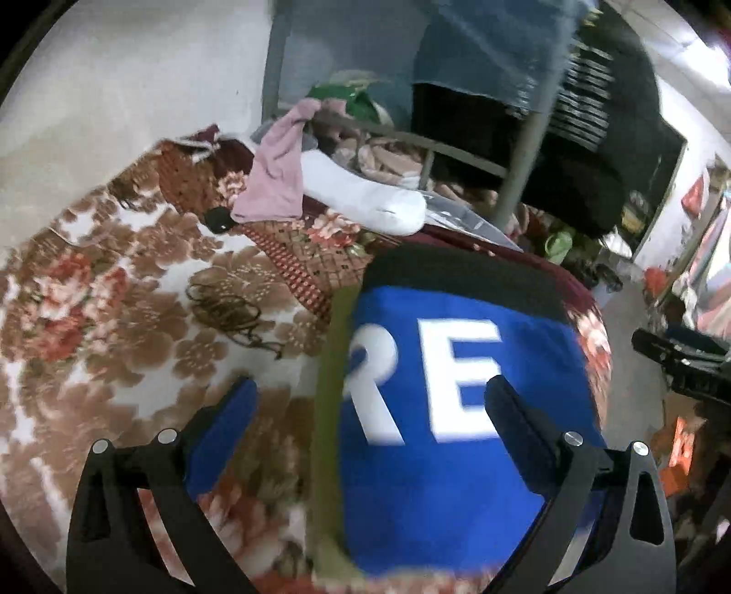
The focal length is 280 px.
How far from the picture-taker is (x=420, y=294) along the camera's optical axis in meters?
0.26

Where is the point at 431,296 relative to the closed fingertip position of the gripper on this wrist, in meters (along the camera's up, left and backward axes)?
(0.039, -0.058, -0.129)

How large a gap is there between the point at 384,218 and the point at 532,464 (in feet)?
1.79

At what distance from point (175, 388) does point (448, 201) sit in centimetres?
63.1

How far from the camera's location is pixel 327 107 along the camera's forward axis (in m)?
0.66

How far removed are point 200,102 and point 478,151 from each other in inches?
31.74

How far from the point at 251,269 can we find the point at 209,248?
126 mm

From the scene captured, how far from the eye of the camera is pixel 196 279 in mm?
459

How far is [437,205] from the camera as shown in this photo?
0.60m

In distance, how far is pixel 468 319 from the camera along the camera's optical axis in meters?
0.24

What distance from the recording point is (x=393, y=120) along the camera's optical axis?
596mm

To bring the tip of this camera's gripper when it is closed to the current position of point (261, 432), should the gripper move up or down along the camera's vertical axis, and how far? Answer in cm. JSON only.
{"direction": "down", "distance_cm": 12.5}

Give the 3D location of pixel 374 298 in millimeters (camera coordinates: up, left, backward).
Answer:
(3, -5, -269)

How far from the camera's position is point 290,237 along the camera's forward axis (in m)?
0.57

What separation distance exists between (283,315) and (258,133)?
0.67 metres

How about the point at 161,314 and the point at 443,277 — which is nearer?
the point at 443,277

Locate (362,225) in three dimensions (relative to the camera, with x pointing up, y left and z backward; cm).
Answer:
(16.5, 1.5, -59.0)

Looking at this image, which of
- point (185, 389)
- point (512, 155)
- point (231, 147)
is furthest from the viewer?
point (231, 147)

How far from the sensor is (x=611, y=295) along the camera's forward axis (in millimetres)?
1402

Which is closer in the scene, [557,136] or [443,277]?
[443,277]

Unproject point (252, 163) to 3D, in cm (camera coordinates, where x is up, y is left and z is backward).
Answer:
(35.9, 30.5, -62.4)

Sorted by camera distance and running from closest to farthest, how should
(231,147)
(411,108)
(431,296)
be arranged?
(431,296) < (411,108) < (231,147)

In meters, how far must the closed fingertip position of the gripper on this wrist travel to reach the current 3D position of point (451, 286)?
0.17

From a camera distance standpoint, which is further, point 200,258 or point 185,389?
point 200,258

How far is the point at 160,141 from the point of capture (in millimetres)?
544

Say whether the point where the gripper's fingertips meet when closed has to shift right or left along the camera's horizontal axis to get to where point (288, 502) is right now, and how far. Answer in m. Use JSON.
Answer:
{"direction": "left", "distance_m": 0.089}

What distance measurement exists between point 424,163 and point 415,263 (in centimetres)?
41.3
